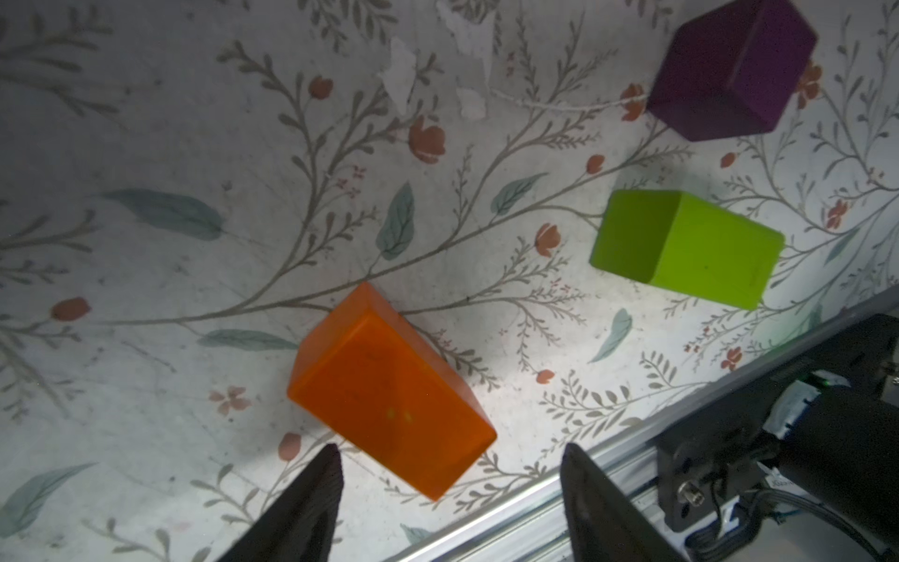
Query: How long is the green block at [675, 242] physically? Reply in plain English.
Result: The span of the green block at [675, 242] along its longest direction is 65 millimetres.
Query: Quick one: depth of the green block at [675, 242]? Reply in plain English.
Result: The range from the camera to the green block at [675, 242] is 103 millimetres.
